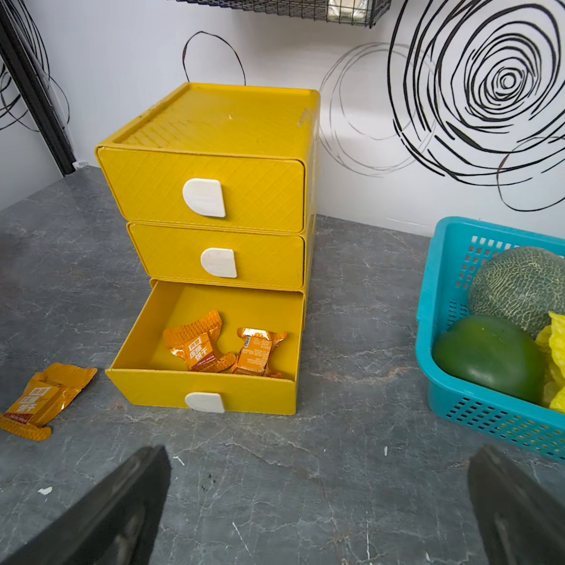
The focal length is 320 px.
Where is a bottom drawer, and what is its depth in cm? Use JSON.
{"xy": [149, 375], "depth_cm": 30.4}
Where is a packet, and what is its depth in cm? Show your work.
Position in the image: (55, 385)
Endpoints: (28, 383), (63, 409)
Size in pixels = sqrt((63 - 28)**2 + (409 - 383)**2) = 44 px
Physical size ~ 4.6 cm
Depth = focal length * physical size / size in pixels = 320 * 4.6 / 44 = 33.5 cm
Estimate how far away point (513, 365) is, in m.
0.292
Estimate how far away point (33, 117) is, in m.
0.687
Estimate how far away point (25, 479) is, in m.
0.294
